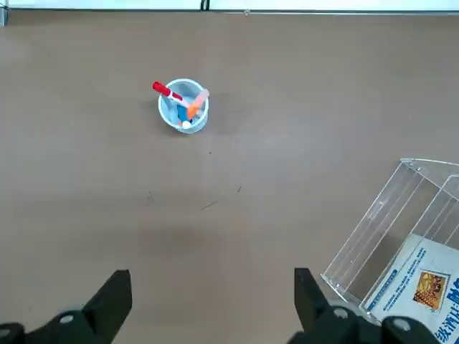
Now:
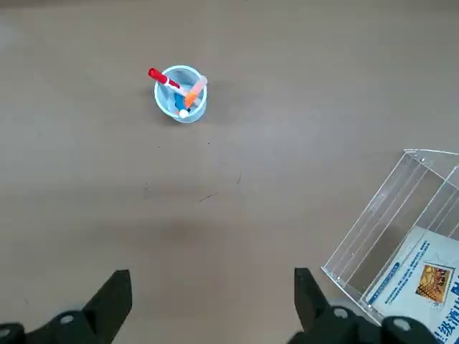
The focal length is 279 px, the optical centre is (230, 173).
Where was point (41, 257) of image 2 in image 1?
[46, 265]
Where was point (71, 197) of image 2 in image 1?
[76, 205]
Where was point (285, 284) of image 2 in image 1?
[286, 291]
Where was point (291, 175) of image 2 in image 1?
[290, 184]
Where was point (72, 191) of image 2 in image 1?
[76, 200]
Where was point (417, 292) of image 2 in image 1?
[414, 299]
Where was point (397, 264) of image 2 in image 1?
[395, 271]
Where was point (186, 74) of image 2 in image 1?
[189, 86]
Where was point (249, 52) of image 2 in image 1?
[250, 65]
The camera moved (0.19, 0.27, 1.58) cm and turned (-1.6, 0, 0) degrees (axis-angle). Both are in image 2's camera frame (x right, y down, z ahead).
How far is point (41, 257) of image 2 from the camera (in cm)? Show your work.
Same point in image 1: (46, 265)
Lens distortion: small
Corrected for the turn = (46, 265) rotated by (1.6, 0, 0) degrees = (48, 256)
Parallax in x = 48 − 41 = 7 px, too small to triangulate
Estimated depth ≈ 58.7 cm
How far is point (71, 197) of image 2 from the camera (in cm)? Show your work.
Same point in image 1: (76, 205)
Lens distortion: small
Corrected for the turn = (76, 205) rotated by (1.6, 0, 0) degrees = (76, 197)
Parallax in x = 76 − 71 = 5 px, too small to triangulate
Estimated depth ≈ 58.1 cm
